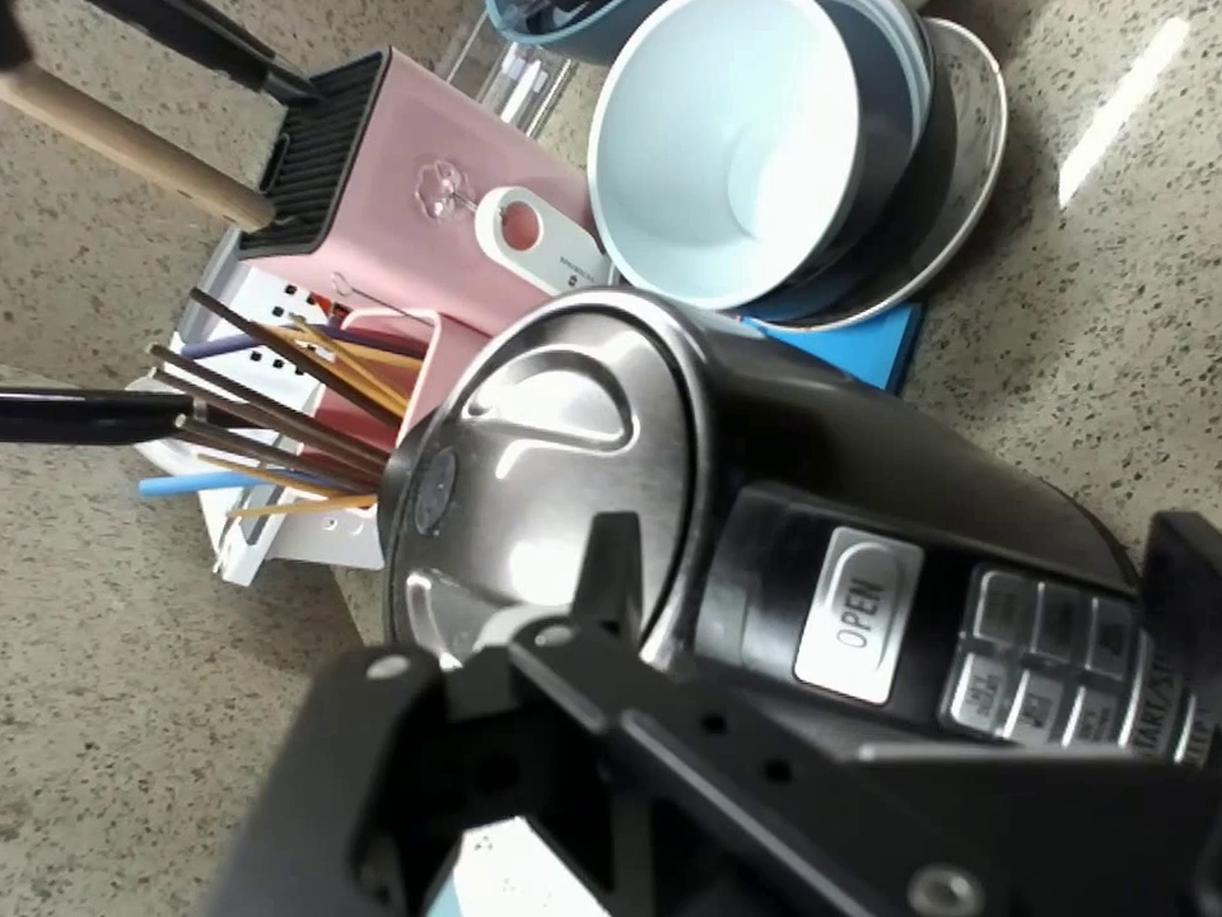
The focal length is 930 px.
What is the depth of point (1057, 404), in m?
0.402
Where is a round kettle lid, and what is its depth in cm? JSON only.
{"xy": [549, 447], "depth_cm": 21.2}
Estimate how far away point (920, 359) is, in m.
0.454
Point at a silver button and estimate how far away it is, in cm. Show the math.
Position in the image: (1115, 622)
Edges: (1104, 675), (1116, 603)
Size in the image = √((1116 - 1104)² + (675 - 603)²) = 73 px
Actual size ≈ 1.4 cm
Depth = focal length × actual size / size in the image = 930 × 1.4 / 73 = 17.8 cm
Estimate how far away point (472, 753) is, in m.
0.111
